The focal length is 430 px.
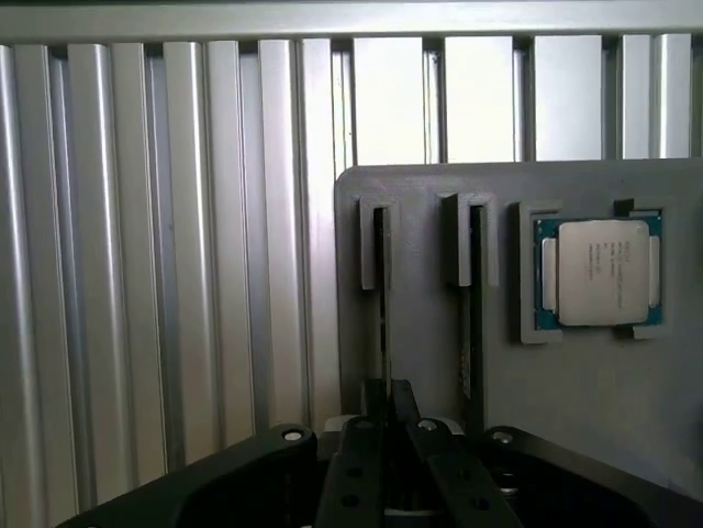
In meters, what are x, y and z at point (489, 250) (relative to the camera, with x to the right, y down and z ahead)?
(0.051, -0.007, 0.160)

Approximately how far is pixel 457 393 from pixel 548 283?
0.060m

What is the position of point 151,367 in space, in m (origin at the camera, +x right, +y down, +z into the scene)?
(-0.088, 0.043, 0.189)

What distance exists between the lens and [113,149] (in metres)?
0.185

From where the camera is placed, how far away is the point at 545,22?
0.611 ft

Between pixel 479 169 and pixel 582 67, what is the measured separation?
66mm

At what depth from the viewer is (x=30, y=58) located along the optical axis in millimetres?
181

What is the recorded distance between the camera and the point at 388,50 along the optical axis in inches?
7.29

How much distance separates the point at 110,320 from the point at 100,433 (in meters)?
0.051

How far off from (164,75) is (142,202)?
0.184ft

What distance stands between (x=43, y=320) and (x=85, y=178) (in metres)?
0.065

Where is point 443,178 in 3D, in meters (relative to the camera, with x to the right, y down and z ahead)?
(0.039, -0.038, 0.183)

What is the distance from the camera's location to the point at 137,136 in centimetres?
18.4

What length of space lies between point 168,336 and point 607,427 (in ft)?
0.650

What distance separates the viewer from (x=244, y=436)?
19.1cm

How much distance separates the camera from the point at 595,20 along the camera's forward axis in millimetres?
187

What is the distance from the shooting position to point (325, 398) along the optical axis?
0.624ft

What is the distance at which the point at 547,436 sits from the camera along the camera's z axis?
0.617 feet
